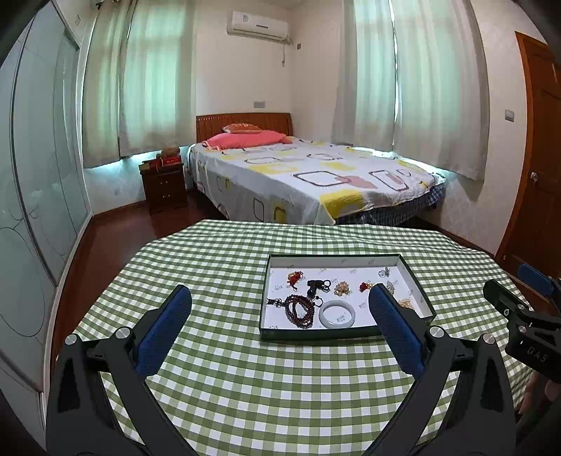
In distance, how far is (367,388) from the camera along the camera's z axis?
238mm

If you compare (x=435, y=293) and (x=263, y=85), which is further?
(x=263, y=85)

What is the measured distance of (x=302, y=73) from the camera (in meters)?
2.433

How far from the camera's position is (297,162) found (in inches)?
51.04

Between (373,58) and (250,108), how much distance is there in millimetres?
1703

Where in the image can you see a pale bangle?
[337, 314]

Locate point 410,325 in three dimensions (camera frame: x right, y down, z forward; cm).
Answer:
(5.5, 4.2, 7.3)

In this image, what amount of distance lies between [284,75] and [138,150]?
87.05 inches

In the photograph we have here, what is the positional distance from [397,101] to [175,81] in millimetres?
2325

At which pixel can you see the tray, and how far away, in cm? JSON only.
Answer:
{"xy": [342, 335], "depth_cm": 32.2}

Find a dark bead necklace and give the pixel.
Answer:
(298, 310)

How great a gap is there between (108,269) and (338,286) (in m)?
1.612

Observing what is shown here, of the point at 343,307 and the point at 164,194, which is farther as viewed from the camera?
the point at 164,194

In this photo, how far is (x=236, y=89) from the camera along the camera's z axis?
7.699ft

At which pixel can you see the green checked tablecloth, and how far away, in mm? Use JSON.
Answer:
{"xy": [245, 386], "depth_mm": 252}

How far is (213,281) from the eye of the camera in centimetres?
46.7

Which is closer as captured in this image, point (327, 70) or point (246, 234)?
point (246, 234)

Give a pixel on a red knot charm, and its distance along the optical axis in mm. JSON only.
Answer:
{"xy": [295, 277], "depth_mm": 473}

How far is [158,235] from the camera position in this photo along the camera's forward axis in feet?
5.400

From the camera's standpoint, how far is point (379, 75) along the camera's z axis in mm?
1509

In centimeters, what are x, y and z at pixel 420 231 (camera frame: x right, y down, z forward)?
(53.1, 2.0, 70.3)

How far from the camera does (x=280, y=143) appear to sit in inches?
92.31
